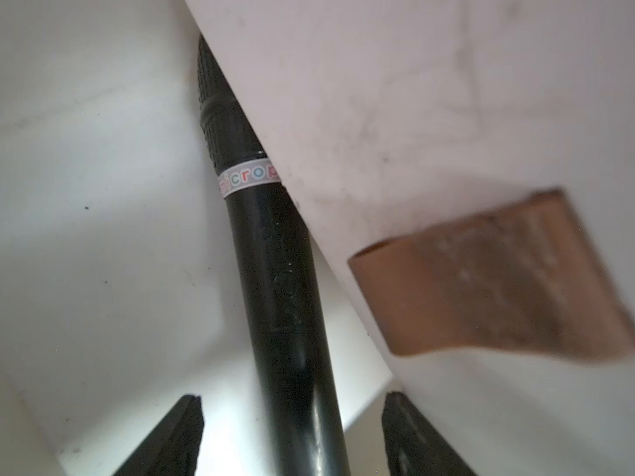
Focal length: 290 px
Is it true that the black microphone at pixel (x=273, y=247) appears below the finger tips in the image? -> no
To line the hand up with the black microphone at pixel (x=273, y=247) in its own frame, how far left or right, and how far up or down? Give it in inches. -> 0.4 in to the left and 1.4 in up
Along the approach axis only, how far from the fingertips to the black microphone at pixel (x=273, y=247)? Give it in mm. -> about 37 mm
